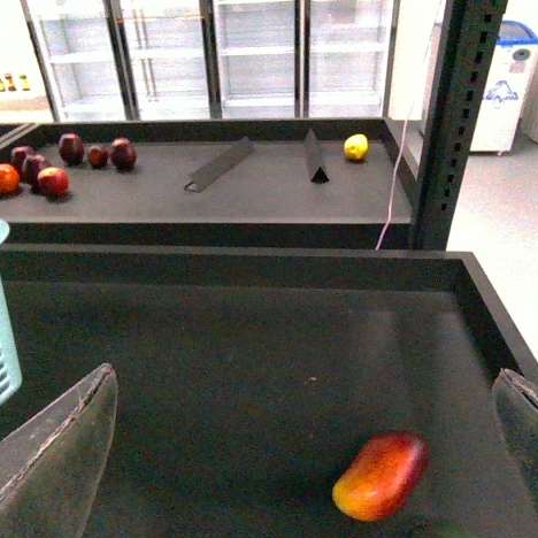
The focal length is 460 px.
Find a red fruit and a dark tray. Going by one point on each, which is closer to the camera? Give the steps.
Red fruit: pixel (387, 468), depth ≈ 46.5 cm
Dark tray: pixel (262, 361), depth ≈ 67.1 cm
Depths: 46.5 < 67.1
Closer: red fruit
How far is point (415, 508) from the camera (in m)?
0.47
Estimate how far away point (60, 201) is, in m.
1.14
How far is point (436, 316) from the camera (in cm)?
75.4
